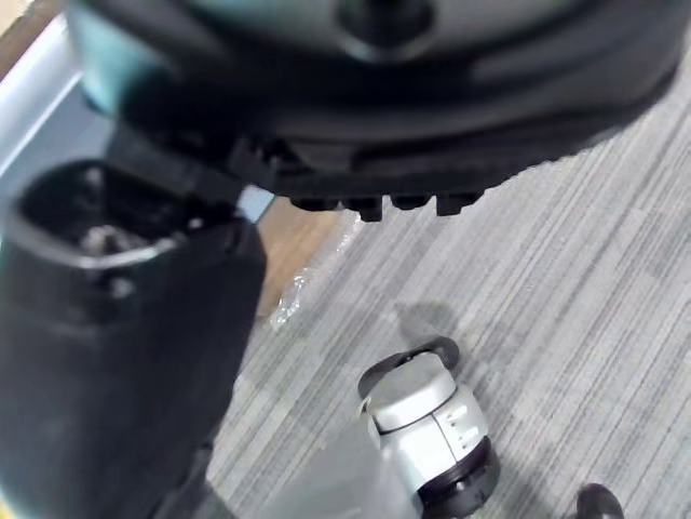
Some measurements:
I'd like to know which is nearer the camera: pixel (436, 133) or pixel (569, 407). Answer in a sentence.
The closer one is pixel (436, 133).
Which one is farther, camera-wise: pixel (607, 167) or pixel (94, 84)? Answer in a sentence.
Pixel (607, 167), it's more distant.
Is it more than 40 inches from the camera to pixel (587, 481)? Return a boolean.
false
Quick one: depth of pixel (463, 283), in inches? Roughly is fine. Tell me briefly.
25 inches from the camera.
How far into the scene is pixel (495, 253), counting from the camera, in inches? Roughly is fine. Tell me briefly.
Close to 25 inches.
